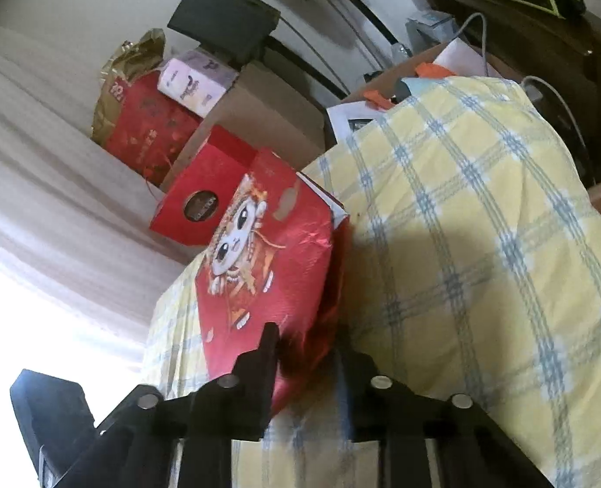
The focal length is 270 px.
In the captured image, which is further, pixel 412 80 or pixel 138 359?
pixel 138 359

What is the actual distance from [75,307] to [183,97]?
545mm

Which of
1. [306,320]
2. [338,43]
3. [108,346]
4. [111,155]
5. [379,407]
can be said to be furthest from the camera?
[338,43]

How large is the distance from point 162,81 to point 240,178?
32.6 cm

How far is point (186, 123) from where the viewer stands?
565mm

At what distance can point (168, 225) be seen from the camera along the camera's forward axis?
2.227 ft

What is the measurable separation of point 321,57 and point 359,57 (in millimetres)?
128

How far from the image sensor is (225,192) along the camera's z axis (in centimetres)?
60.4

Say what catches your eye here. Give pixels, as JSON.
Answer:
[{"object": "red cat gift bag", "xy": [262, 273]}]

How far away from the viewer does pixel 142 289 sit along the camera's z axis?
52.2cm

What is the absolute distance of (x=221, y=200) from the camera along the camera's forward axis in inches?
24.54

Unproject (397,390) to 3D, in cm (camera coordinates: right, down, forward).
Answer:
(2.9, 4.4, 6.8)

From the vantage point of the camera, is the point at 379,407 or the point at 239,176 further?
the point at 239,176

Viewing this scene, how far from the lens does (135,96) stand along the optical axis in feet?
1.612

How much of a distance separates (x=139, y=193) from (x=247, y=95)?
0.401 metres

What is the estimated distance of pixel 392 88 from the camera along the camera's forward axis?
0.443 metres

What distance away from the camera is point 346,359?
3.47 inches

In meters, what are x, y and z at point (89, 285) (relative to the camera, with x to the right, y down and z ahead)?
(-0.444, 0.079, 0.433)
